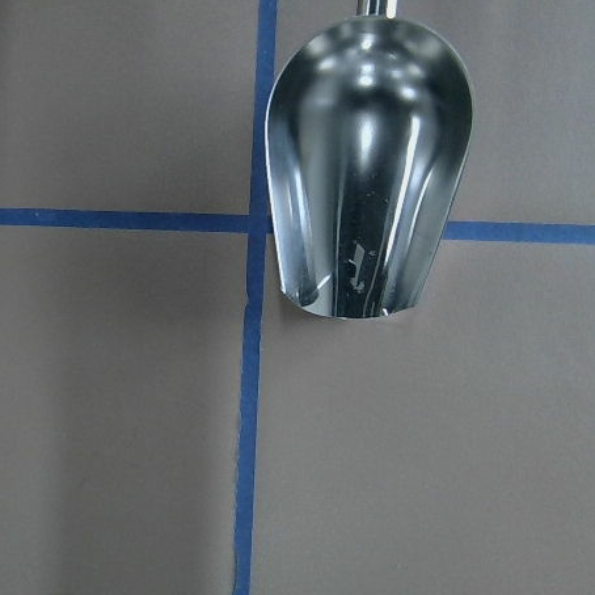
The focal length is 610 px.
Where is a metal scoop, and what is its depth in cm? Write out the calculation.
Pixel: (368, 168)
Opposite edges: (265, 142), (468, 142)
Apparent size = 468 - 265 = 203 px
Physical size ≈ 9.6 cm
Distance = focal length · physical size / apparent size = 610 · 9.6 / 203 = 28.8 cm
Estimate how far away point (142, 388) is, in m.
0.344
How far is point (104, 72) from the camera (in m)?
0.346
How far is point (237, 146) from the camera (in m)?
0.338
